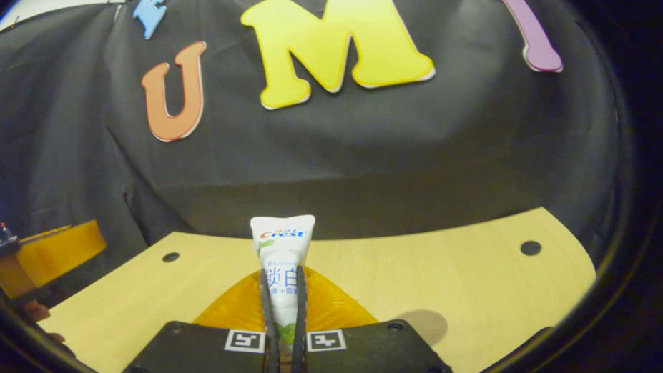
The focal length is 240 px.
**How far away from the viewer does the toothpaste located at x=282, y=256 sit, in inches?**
5.6 in

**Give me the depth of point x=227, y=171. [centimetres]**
48.0 cm

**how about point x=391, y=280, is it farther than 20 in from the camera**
no

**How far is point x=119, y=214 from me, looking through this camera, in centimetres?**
66.1 cm

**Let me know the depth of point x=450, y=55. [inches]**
11.9 in

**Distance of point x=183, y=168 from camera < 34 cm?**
no

